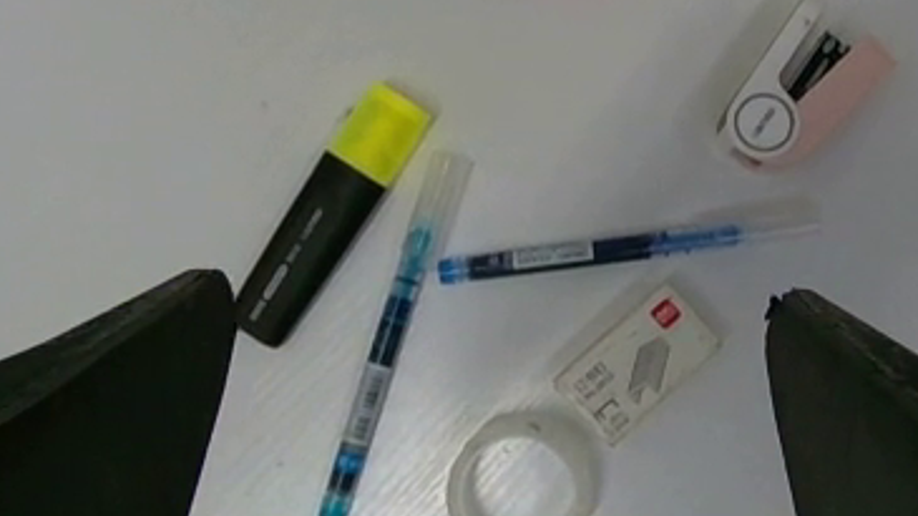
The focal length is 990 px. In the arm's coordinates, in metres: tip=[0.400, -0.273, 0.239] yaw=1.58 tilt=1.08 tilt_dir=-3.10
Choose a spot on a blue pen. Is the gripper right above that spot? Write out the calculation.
Blue pen: pixel (597, 250)
Where the gripper would land: (553, 351)
Error right in the image ≈ 0.016 m
Error up in the image ≈ 0.036 m
Image right, in the arm's axes = (cos(yaw), sin(yaw)) = (cos(1.58), sin(1.58)) = (-0.009, 1.000)
Image up, in the arm's axes = (-sin(yaw), cos(yaw)) = (-1.000, -0.009)
Move = error right * image right + error up * image up = 0.016 * (-0.009, 1.000) + 0.036 * (-1.000, -0.009) = (-0.036, 0.016) m
Target = tip + move = (0.400, -0.273) + (-0.036, 0.016) = (0.364, -0.257) m
Length of the move = sqrt((-0.036)^2 + 0.016^2) = 0.039 m
Lined up (within 0.02 m)? 0.039 >= 0.02, so no
